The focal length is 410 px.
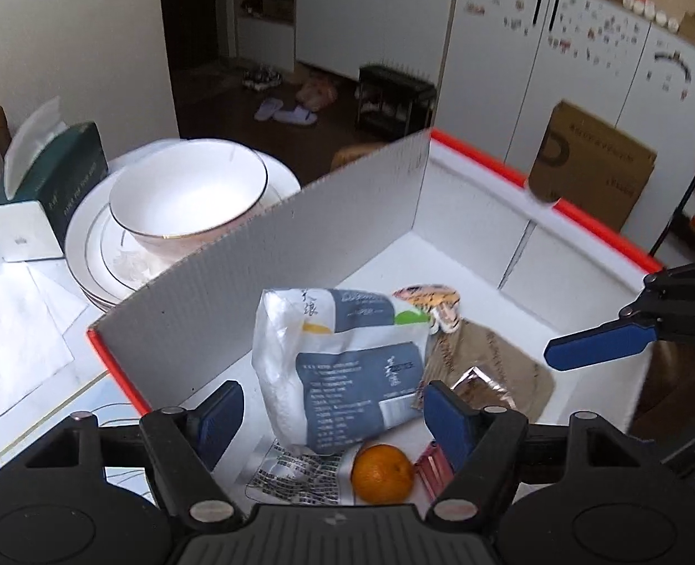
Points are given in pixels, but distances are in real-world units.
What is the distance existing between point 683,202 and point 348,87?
1.922 meters

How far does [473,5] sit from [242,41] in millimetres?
1750

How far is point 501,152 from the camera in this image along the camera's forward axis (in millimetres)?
1733

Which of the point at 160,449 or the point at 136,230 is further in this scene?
the point at 136,230

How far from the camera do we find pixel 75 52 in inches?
30.10

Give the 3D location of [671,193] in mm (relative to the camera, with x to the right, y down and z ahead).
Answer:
(1278, -354, 1240)

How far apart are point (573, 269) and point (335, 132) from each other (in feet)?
6.262

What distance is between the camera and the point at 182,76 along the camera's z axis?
2454 mm

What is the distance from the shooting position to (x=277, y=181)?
34.3 centimetres

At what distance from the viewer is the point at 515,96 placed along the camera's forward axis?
5.031 feet

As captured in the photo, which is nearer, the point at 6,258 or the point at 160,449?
the point at 160,449

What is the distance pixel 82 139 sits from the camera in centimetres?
35.1

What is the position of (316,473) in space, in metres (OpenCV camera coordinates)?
(-0.017, 0.109, 0.219)

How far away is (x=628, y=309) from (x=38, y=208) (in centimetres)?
42.7

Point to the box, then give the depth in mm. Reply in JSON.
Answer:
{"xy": [250, 275], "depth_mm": 241}

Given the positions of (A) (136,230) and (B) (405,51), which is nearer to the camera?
(A) (136,230)

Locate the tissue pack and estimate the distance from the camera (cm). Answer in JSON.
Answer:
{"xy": [339, 358], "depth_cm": 23.2}

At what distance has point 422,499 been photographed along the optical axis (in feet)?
0.725

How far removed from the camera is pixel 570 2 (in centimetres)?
113.3
